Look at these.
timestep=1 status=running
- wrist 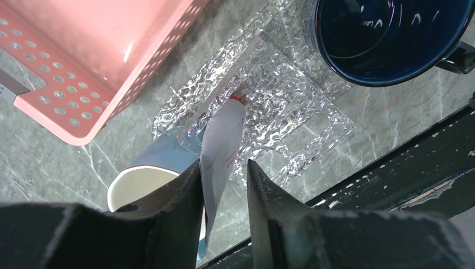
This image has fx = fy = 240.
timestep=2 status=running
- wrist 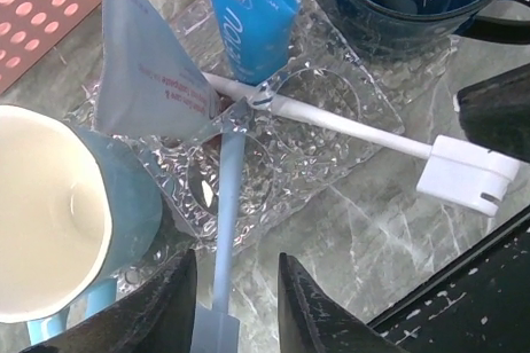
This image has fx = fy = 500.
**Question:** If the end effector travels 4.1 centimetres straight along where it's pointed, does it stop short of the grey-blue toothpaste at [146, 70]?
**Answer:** yes

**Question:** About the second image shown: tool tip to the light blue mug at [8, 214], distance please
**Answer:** From the fingertips, the distance to the light blue mug at [8, 214] comes to 13.1 centimetres.

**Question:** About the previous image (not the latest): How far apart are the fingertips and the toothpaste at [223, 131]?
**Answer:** The toothpaste at [223, 131] sits 2.1 centimetres from the gripper's fingertips.

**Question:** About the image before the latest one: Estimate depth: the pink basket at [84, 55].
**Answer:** From the look of it, the pink basket at [84, 55] is 25.6 centimetres from the camera.

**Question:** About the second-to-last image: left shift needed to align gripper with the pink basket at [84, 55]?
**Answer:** yes

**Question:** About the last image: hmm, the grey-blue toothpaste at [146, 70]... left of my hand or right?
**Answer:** To line up with the grey-blue toothpaste at [146, 70], the gripper must shift left.

